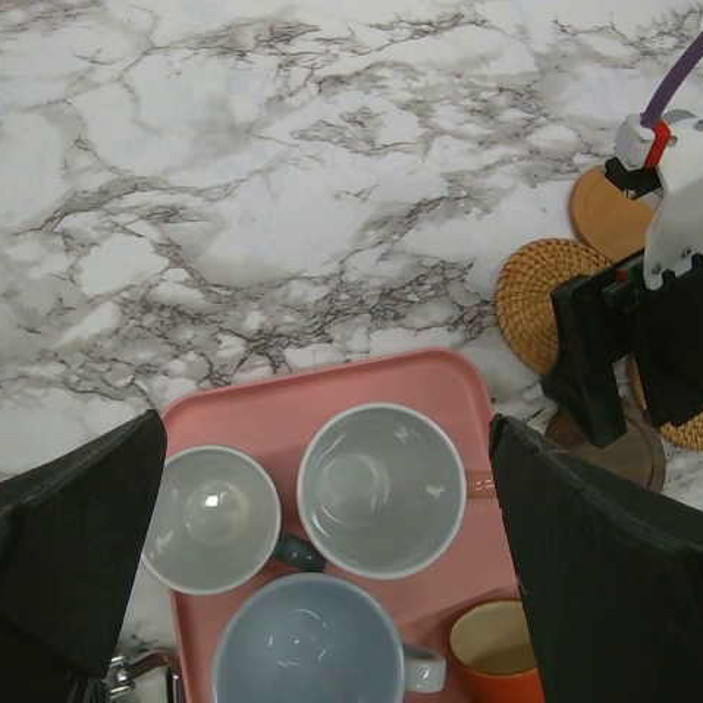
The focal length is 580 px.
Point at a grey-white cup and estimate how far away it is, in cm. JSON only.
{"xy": [380, 476], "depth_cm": 32.9}
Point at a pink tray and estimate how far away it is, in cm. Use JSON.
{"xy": [266, 417], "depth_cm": 37.0}
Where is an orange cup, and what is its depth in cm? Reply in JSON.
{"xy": [490, 647], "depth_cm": 33.1}
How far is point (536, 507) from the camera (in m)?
0.12
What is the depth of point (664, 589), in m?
0.07
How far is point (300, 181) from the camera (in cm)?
41.8
